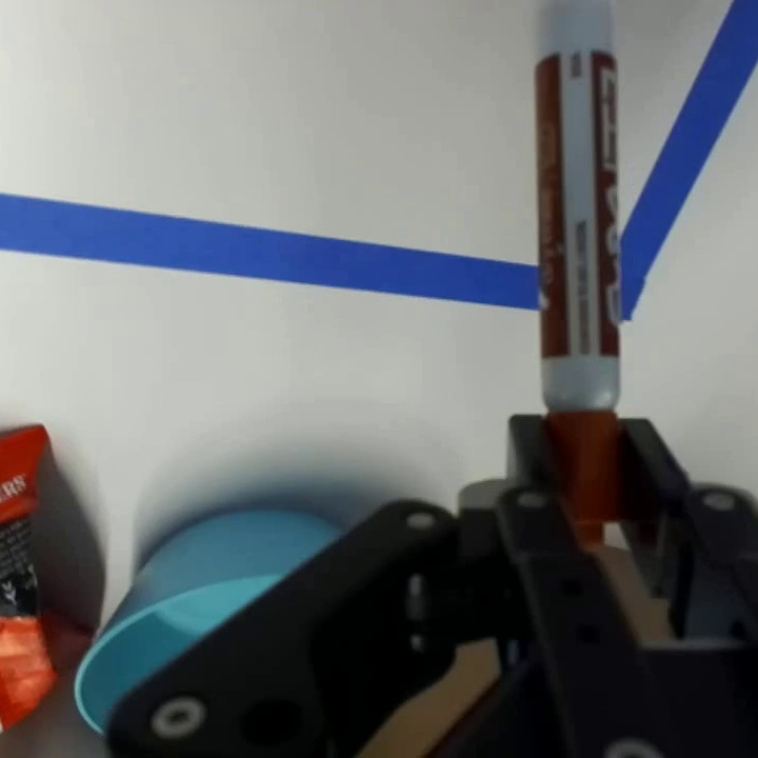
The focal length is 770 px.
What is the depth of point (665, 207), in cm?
34.4
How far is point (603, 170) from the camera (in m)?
0.16
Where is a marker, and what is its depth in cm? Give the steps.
Position in the image: (580, 204)
Edges: (538, 273), (617, 272)
Apparent size = √((617 − 538)² + (273 − 272)²) = 79 px
Real size ≈ 1.6 cm
Depth = focal length × real size ÷ apparent size = 770 × 1.6 ÷ 79 = 15.6 cm
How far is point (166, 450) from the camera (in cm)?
37.2
